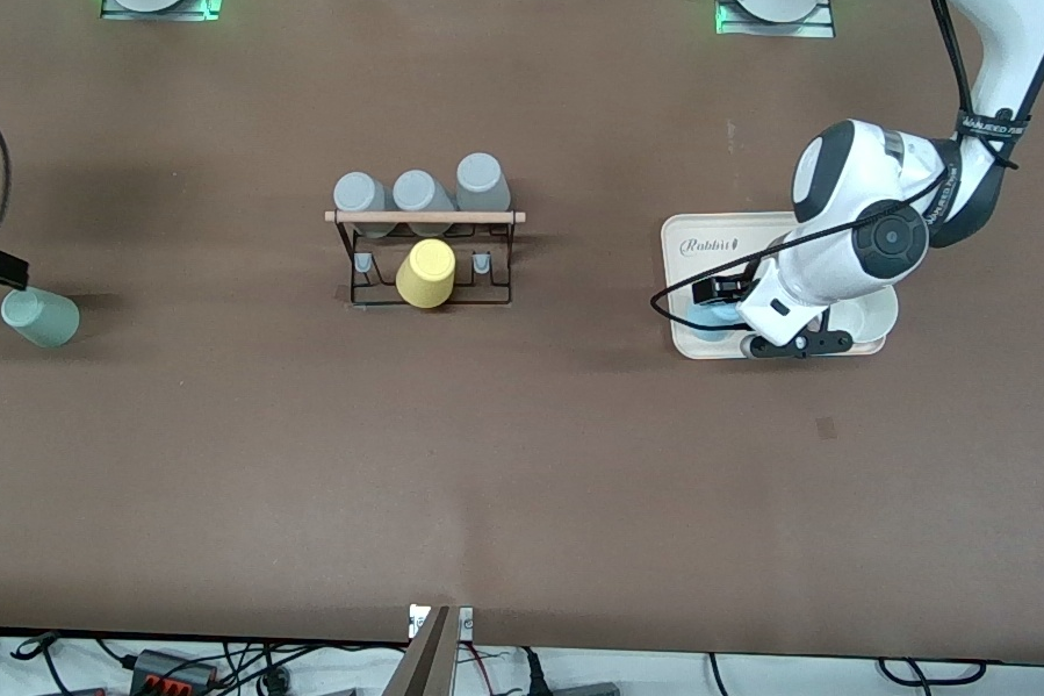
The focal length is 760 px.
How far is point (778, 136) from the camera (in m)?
1.188
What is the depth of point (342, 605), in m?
0.972
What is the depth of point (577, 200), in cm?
116.4
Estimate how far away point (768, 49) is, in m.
1.246
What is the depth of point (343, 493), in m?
1.020
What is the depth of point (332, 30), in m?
1.259
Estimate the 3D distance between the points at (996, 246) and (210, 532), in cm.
120.8
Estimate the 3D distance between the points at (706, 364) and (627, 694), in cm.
44.0
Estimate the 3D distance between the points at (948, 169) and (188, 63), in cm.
107.4
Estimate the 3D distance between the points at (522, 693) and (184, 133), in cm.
94.1
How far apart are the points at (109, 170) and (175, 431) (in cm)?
43.0
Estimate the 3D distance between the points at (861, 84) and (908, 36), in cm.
13.2
